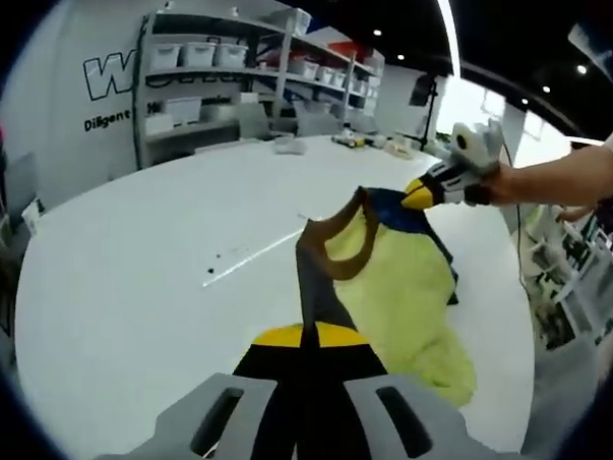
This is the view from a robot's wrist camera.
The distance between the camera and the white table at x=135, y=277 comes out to 10.0 inches.
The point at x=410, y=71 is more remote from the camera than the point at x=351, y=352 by 148.8 inches.
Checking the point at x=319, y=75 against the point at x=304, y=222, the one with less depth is the point at x=304, y=222.
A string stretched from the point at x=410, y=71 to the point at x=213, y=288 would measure 237.4 inches.
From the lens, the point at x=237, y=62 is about 59.3 inches away.
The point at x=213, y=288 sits 10.8 inches from the camera.
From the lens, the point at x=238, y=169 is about 25.4 inches away.
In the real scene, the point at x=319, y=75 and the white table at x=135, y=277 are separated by 126.0 inches, point to point.
